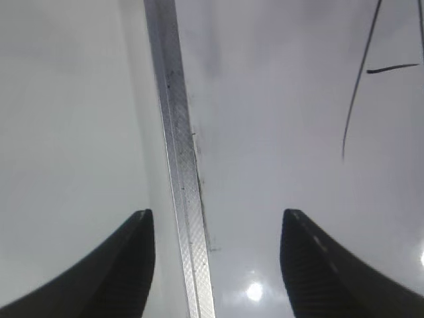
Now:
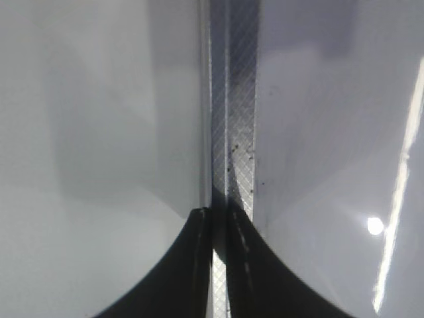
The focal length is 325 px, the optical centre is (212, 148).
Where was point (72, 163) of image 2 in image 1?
[77, 99]
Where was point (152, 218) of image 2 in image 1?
[128, 137]
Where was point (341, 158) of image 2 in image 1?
[253, 93]
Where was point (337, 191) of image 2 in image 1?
[255, 118]
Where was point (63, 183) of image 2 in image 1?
[72, 112]
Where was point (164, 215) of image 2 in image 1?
[136, 135]
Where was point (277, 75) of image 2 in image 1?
[198, 39]
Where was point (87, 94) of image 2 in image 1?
[84, 56]
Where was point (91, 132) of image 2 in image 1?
[87, 79]
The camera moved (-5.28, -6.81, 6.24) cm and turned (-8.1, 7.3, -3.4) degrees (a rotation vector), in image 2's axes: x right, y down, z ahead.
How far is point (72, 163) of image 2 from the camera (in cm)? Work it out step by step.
Match in image 1: (77, 99)
Lens distortion: small
With the camera's turn undone = (77, 99) rotated by (8.1, -7.3, 3.4) degrees = (24, 36)
Disparity in y = 36 - 163 = -127 px
Pixels from centre = 36 - 148 = -112 px
Depth = (focal length × move down - pixels from centre × move ahead) / disparity = (325 × (-6.81) - (-112) × 6.24) / (-127) = (-2213.25 - (-698.88)) / (-127) = -1514.37 / (-127) = 11.9 cm
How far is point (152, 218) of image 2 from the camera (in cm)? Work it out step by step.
Match in image 1: (128, 137)
Lens distortion: small
With the camera's turn undone = (128, 137) rotated by (8.1, -7.3, 3.4) degrees = (82, 82)
Disparity in y = 82 - 218 = -136 px
Pixels from centre = 82 - 148 = -66 px
Depth = (focal length × move down - pixels from centre × move ahead) / disparity = (325 × (-6.81) - (-66) × 6.24) / (-136) = (-2213.25 - (-411.84)) / (-136) = -1801.41 / (-136) = 13.2 cm
